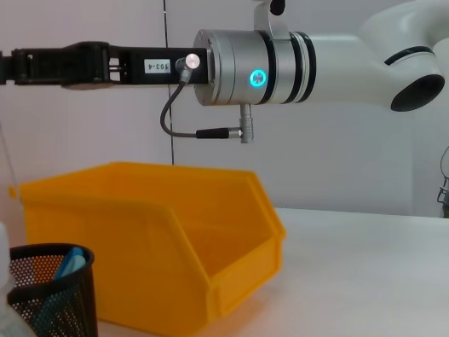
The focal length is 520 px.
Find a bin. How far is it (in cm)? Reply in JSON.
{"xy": [170, 241], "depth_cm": 41.8}
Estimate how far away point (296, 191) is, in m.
0.84
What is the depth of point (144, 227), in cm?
42.2
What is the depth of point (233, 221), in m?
0.53
